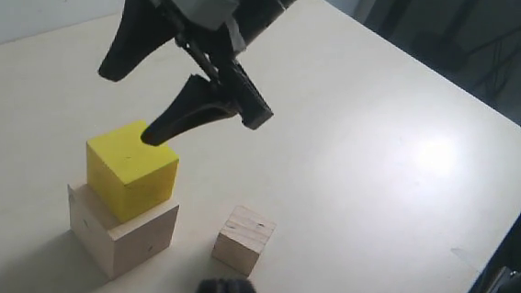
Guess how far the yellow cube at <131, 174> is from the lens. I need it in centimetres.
38.3 centimetres.
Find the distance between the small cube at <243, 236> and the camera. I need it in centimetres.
47.8 centimetres.
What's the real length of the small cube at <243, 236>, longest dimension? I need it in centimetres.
6.5 centimetres.
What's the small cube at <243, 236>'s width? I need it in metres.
0.046 metres.
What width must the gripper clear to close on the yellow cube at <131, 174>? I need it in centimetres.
8.2 centimetres.
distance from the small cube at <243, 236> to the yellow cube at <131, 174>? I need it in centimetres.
15.0 centimetres.
